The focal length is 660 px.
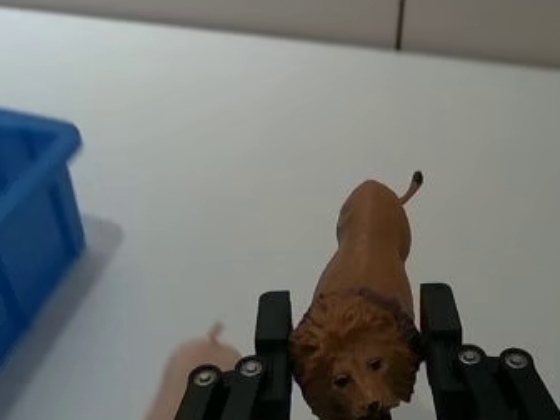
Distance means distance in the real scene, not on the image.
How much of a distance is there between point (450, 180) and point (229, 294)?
6.08 inches

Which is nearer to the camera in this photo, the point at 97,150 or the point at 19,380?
the point at 19,380

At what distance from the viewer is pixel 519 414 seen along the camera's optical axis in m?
0.14

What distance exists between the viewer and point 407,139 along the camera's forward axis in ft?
1.42

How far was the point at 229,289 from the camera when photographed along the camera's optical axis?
0.34 metres

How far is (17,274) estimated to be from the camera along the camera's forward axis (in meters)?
0.30

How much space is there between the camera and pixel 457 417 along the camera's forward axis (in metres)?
0.15

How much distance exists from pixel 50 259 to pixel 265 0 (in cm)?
29.3

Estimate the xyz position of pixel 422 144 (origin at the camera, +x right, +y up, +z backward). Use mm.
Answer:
(94, 44, -426)

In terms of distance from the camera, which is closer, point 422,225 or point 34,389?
point 34,389

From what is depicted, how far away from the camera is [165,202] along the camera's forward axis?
39.2cm

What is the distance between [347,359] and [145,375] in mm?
173

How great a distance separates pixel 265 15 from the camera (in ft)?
1.76

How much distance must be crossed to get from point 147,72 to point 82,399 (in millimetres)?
278

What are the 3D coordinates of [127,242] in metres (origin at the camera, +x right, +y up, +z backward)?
(-0.082, -0.017, -0.368)

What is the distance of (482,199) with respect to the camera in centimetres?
38.4

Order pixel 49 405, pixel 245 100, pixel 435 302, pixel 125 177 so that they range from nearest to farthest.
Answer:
pixel 435 302 → pixel 49 405 → pixel 125 177 → pixel 245 100

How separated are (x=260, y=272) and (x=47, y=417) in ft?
0.38

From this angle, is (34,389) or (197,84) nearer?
(34,389)

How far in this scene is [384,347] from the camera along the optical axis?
15.5 cm

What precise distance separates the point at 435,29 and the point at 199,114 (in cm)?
19.9

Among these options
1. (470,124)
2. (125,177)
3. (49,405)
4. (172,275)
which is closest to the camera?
(49,405)

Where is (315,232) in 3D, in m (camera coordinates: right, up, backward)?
(0.021, -0.012, -0.370)
